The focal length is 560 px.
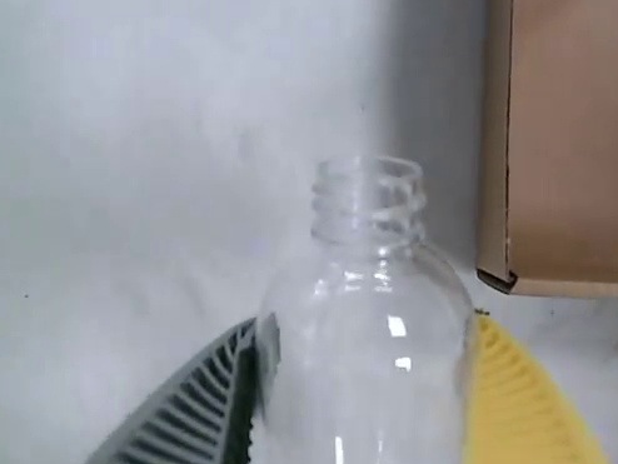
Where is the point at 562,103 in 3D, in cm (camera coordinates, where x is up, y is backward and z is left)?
(4.4, -19.2, -8.7)

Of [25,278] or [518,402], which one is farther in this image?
[25,278]

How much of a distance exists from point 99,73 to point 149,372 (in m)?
0.112

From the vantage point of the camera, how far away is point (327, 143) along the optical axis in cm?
20.4

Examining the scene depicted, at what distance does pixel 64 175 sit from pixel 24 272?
3.9 centimetres

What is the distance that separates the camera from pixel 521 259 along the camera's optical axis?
0.194 meters

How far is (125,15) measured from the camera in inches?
8.30

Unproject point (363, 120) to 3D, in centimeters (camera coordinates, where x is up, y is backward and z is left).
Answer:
(4.0, -20.3, -2.0)

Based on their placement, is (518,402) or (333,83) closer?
(518,402)

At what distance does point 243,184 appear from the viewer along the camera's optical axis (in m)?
0.207

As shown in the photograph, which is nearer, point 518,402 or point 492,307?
point 518,402

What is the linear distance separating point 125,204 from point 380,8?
117 mm

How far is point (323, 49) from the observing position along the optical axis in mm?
204

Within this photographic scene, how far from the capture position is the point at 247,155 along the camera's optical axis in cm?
20.7

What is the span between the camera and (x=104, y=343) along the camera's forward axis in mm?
213

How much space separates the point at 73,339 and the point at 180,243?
2.14 inches

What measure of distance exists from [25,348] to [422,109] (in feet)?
0.561

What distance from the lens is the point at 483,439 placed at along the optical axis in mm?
90

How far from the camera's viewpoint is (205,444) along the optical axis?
0.299 feet

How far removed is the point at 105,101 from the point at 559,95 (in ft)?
0.531

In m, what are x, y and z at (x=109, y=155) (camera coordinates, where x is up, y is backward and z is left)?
(0.028, -0.212, 0.073)
